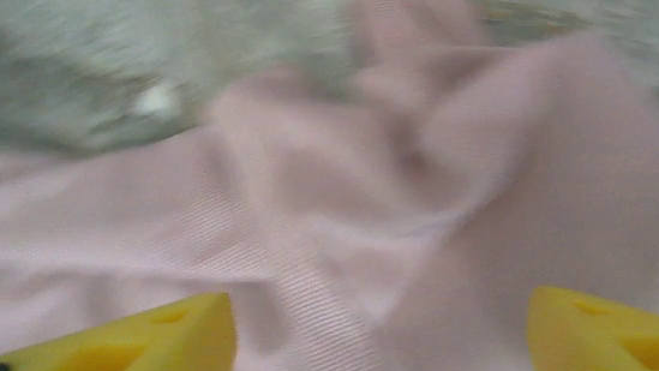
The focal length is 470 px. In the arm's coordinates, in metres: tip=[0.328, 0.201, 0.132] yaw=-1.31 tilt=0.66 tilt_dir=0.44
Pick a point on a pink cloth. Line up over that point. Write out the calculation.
Pink cloth: at (381, 231)
Going straight down, the gripper lands at: (411, 276)
Gap right in the image: about -0.011 m
Gap up in the image: about 0.017 m
Image right, in the arm's axes = (cos(yaw), sin(yaw)) = (cos(-1.31), sin(-1.31)) = (0.258, -0.966)
Image up, in the arm's axes = (-sin(yaw), cos(yaw)) = (0.966, 0.258)
Move = gap right * image right + gap up * image up = -0.011 * (0.258, -0.966) + 0.017 * (0.966, 0.258) = (0.014, 0.015) m
Goal = tip + move = (0.328, 0.201) + (0.014, 0.015) = (0.342, 0.216) m
Distance to move = sqrt(0.014^2 + 0.015^2) = 0.021 m
Already lined up (within 0.02 m)? 0.021 >= 0.02, so no
